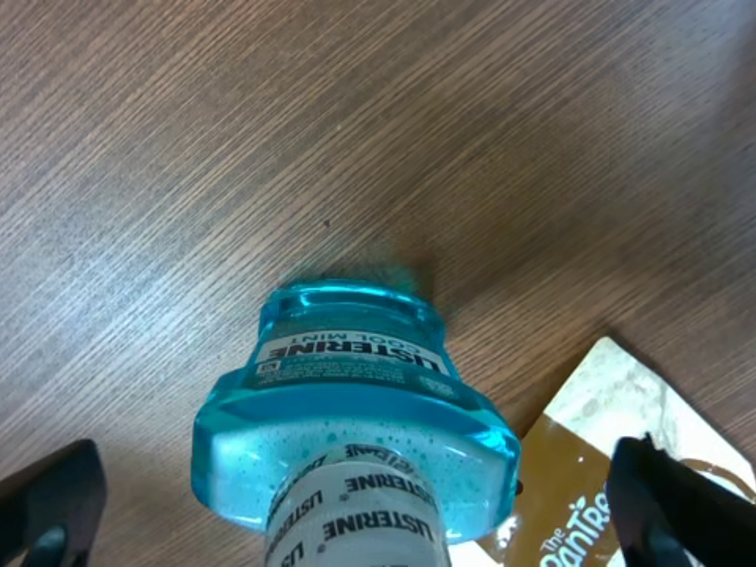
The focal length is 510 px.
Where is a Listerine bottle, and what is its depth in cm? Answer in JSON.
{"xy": [355, 422], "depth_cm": 10.6}
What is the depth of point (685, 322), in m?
0.242
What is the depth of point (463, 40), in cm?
21.4
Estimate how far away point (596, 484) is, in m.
0.232
